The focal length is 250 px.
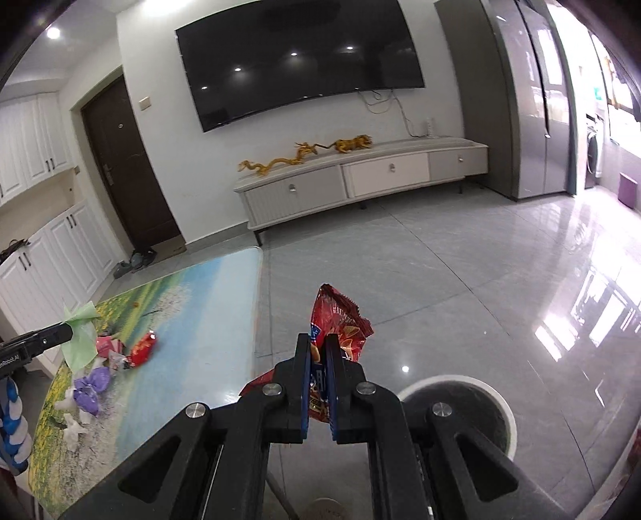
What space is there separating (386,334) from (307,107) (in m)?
1.438

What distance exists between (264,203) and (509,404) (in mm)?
1488

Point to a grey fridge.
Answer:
(529, 100)

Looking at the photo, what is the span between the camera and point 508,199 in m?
1.347

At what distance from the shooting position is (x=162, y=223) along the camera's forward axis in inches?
84.93

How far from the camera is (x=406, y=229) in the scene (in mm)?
1294

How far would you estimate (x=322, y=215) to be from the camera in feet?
5.587

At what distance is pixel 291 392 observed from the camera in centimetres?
8.1

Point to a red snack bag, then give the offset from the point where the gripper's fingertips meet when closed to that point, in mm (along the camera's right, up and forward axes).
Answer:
[340,320], offset (12, 13, 6)

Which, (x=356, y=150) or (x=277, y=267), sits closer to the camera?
(x=277, y=267)

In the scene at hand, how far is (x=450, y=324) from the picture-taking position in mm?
747

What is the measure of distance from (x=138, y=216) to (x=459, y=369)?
2886 mm

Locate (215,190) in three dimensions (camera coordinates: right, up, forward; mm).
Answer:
(-713, 621, 1553)

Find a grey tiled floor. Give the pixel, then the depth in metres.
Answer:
(460, 280), 0.893 metres

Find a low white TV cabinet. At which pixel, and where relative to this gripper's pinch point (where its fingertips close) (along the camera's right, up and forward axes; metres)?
(360, 180), offset (0.269, 0.641, 1.282)

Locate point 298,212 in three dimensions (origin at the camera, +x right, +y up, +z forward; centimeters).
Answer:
(-11.2, 40.4, 145.7)

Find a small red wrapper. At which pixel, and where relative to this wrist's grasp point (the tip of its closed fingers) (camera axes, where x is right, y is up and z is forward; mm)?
(142, 348), offset (-258, -66, 157)

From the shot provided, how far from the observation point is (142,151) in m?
1.700

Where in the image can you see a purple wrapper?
[90,388]

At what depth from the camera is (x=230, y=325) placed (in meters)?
0.311

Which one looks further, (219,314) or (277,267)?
(277,267)

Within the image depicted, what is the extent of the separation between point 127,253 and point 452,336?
2892mm

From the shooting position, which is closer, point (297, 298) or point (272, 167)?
point (297, 298)
